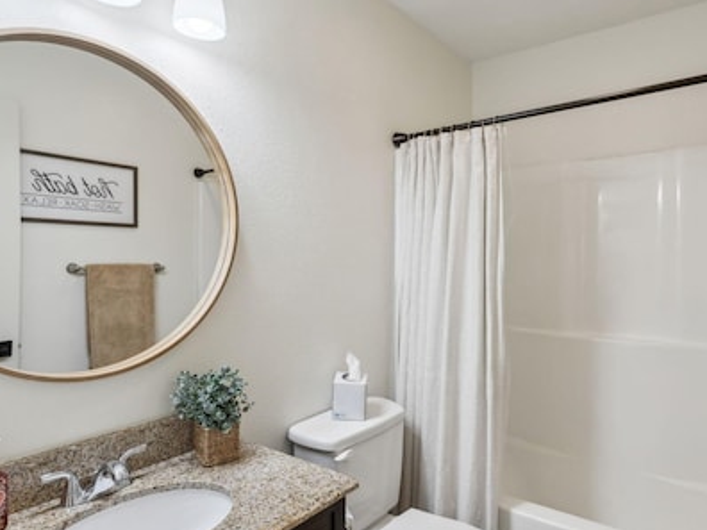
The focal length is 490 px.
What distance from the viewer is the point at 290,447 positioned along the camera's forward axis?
161 cm

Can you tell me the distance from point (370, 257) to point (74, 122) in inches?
44.6

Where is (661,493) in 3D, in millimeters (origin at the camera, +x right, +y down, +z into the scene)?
(1371, 1014, 2101)

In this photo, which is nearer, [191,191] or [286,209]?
[191,191]

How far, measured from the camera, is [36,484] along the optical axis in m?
1.06

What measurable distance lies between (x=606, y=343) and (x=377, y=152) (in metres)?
1.42

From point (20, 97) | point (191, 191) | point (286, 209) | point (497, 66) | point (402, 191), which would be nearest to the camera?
point (20, 97)

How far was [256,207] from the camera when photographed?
153 centimetres

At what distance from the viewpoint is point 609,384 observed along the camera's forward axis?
7.40 feet

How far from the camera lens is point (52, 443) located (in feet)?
3.60

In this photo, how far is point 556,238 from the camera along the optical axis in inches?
95.4

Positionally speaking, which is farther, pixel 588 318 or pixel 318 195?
pixel 588 318

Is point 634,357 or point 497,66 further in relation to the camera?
point 497,66

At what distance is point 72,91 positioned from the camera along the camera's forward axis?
115cm

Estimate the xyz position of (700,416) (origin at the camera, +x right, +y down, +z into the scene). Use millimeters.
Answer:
(1505, 656, 2041)

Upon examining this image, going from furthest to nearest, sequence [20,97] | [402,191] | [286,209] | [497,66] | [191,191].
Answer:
1. [497,66]
2. [402,191]
3. [286,209]
4. [191,191]
5. [20,97]

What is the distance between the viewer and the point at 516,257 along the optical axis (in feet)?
8.32

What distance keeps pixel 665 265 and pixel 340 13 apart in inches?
69.7

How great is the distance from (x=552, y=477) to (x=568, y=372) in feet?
1.70

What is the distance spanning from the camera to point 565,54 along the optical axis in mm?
2409

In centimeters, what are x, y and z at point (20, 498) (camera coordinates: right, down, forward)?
(-69, 49, 103)

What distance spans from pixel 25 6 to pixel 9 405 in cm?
85

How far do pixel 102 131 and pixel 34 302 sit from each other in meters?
0.44
